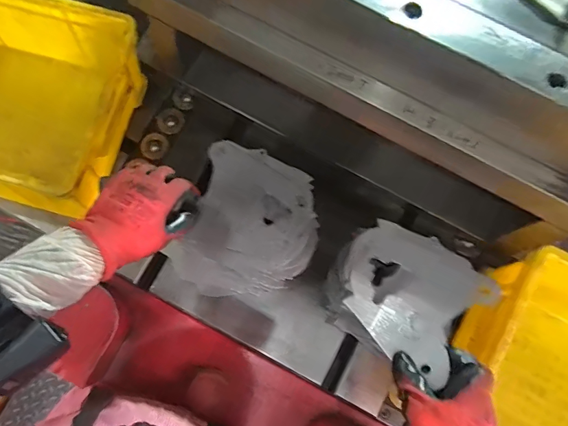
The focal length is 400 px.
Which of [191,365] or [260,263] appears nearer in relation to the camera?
[260,263]

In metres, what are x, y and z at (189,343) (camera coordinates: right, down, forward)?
(-0.141, 0.195, 0.561)

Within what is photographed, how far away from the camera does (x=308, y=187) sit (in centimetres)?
49.6

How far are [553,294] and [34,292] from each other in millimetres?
626

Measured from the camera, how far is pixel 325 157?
2.247 ft

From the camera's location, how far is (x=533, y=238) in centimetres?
57.9

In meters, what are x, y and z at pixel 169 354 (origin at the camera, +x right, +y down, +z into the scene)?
(-0.170, 0.210, 0.553)

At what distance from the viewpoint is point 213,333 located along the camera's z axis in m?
0.568

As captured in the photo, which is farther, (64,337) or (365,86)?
(365,86)

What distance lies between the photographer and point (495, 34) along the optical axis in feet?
1.411

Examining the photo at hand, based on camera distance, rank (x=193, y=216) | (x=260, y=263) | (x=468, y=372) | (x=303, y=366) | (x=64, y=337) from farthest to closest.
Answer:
(x=303, y=366) > (x=260, y=263) > (x=193, y=216) > (x=468, y=372) > (x=64, y=337)

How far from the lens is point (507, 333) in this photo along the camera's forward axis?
0.480m

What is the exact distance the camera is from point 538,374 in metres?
0.603

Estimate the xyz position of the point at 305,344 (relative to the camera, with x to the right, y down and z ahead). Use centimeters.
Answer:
(2.9, 19.0, 56.1)

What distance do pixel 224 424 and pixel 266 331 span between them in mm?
137

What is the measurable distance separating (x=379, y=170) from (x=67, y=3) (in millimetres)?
496

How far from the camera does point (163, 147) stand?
64.2 centimetres

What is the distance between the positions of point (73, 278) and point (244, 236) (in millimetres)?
202

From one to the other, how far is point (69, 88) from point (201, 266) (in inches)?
15.29

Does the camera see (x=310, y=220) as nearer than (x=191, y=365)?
Yes

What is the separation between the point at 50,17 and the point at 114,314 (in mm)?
415

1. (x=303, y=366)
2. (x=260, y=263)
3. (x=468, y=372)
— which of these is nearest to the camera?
(x=468, y=372)

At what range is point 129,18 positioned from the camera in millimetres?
543
